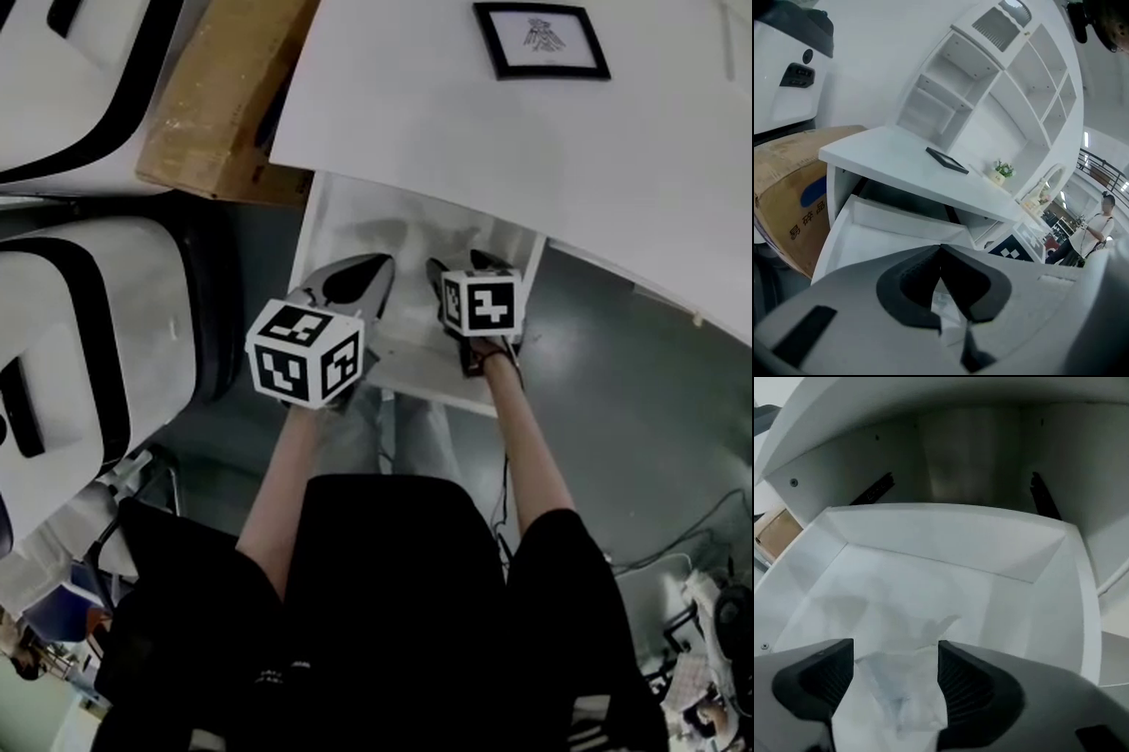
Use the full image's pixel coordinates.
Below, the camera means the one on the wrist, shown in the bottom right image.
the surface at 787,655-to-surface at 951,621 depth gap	4.6 in.
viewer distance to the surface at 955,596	6.5 in.
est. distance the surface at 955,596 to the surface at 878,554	5.4 in.
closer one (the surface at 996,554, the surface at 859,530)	The surface at 996,554.
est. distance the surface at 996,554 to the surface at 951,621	3.2 in.
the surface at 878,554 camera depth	8.4 in.
